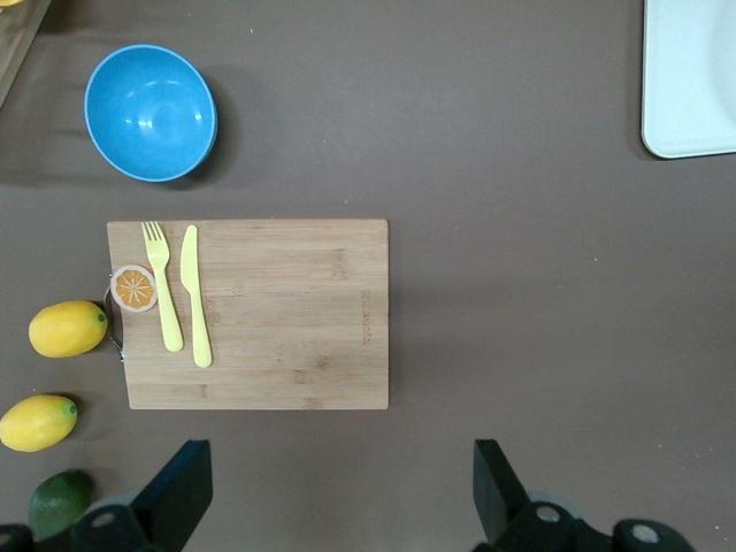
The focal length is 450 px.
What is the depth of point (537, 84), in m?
0.496
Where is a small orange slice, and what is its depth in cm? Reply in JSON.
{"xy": [133, 289], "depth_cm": 52.7}
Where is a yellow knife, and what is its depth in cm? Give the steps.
Position in the image: (197, 293)
Edges: (186, 230), (202, 367)
Apparent size = √((202 − 186)² + (367 − 230)²) = 138 px
Real size ≈ 16.8 cm
Distance = focal length × real size / apparent size = 450 × 16.8 / 138 = 54.8 cm
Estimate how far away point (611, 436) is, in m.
0.579
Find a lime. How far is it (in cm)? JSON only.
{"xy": [58, 501], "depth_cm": 54.9}
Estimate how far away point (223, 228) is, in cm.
51.8
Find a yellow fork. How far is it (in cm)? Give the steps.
Position in the image: (162, 282)
Edges: (152, 222), (177, 350)
Apparent size = √((177 − 152)² + (350 − 222)²) = 130 px
Real size ≈ 15.7 cm
Distance = focal length × real size / apparent size = 450 × 15.7 / 130 = 54.3 cm
